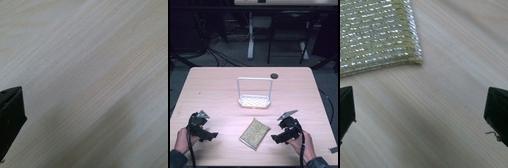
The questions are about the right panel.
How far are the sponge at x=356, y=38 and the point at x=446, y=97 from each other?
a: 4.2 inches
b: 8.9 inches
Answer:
a: 4.2 inches
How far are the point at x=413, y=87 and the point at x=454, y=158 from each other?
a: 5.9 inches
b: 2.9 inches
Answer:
b: 2.9 inches
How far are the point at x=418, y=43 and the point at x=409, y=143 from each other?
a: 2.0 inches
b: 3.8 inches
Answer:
b: 3.8 inches
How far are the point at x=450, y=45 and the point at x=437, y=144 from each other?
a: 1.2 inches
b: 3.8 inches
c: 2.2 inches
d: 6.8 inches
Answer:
b: 3.8 inches
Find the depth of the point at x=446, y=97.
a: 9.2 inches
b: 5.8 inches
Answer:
b: 5.8 inches
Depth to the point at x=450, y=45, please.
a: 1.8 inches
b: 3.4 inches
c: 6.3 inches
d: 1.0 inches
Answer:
c: 6.3 inches
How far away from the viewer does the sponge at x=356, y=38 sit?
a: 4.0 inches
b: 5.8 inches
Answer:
b: 5.8 inches
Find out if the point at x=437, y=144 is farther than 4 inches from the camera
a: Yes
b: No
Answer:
a: Yes
